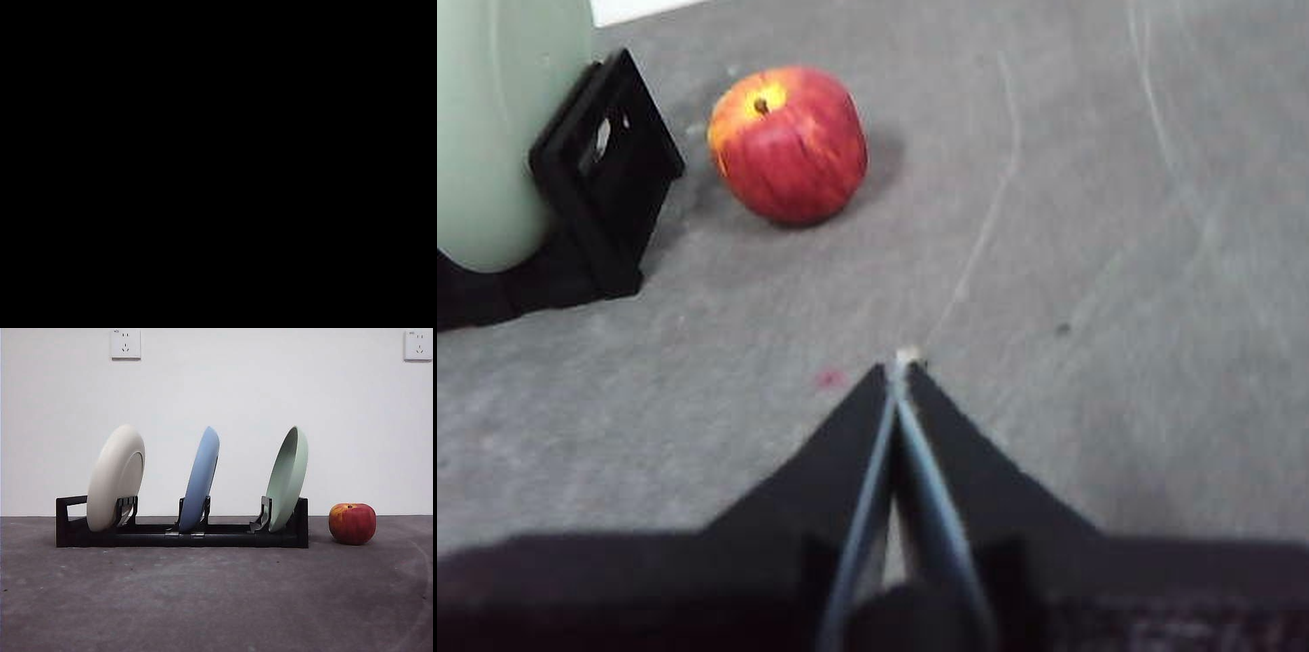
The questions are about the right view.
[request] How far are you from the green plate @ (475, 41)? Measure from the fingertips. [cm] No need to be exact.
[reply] 25cm
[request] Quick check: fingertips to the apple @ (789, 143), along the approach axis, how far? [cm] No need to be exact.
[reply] 22cm
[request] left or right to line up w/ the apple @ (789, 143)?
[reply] left
